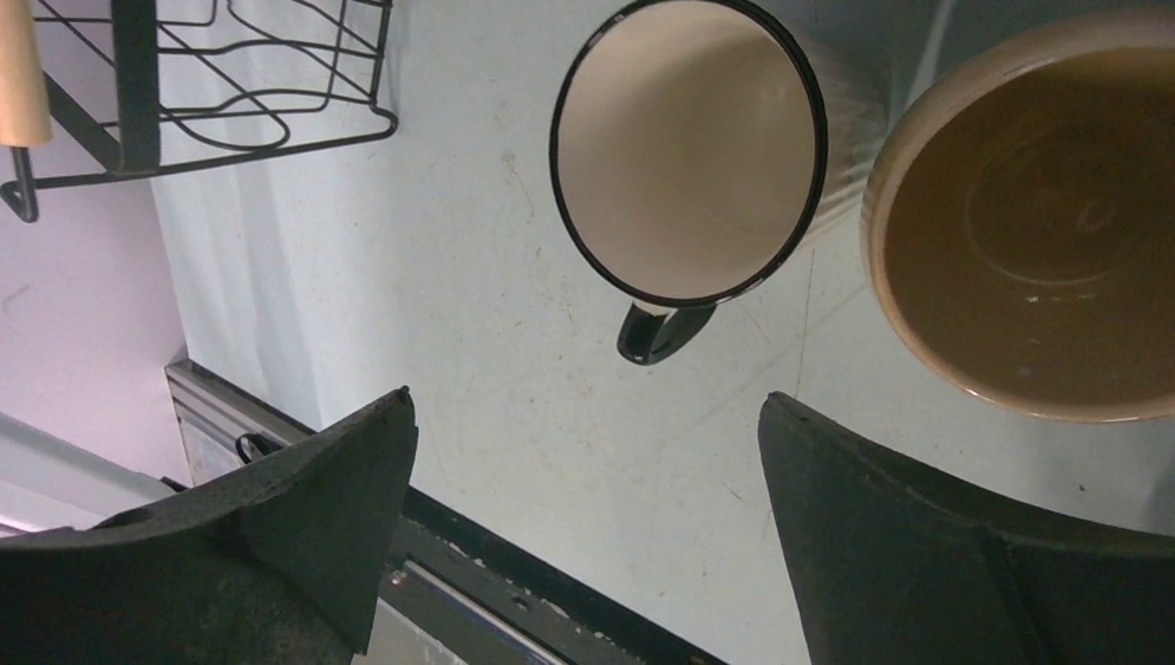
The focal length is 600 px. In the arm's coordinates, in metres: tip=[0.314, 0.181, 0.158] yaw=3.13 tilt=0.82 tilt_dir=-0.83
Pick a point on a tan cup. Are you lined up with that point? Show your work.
Tan cup: pixel (1017, 215)
Going straight down, the gripper lands at: (785, 285)
Error right in the picture ≈ 0.079 m
Error up in the picture ≈ 0.038 m
Picture right, in the arm's axes = (cos(yaw), sin(yaw)) = (cos(3.13), sin(3.13)) = (-1.000, 0.012)
Picture up, in the arm's axes = (-sin(yaw), cos(yaw)) = (-0.012, -1.000)
Move = error right × picture right + error up × picture up = 0.079 × (-1.000, 0.012) + 0.038 × (-0.012, -1.000) = (-0.079, -0.037) m
Goal = tip + move = (0.314, 0.181) + (-0.079, -0.037) = (0.235, 0.144) m
Length of the move = √((-0.079)² + (-0.037)²) = 0.087 m
Lined up (within 0.02 m)? 0.087 ≥ 0.02, so no
